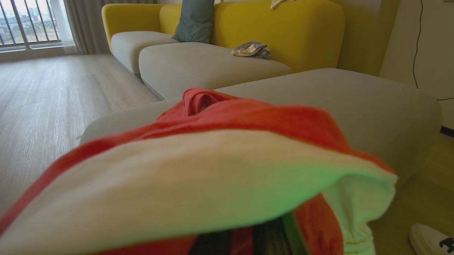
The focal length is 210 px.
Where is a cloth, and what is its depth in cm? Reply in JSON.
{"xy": [253, 49], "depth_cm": 113.4}
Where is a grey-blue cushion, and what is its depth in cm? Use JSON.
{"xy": [194, 28], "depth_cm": 168.6}
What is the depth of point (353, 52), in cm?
116.7
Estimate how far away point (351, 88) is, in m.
0.727
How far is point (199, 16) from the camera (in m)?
1.657
